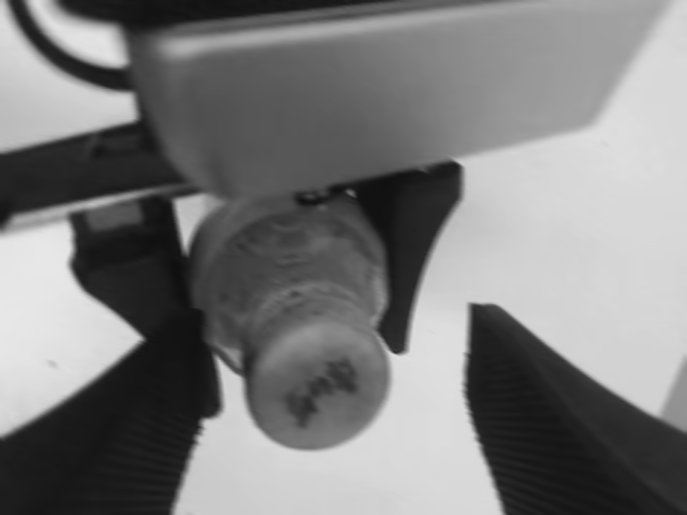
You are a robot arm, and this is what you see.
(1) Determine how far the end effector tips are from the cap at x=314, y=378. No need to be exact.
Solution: ~2 centimeters
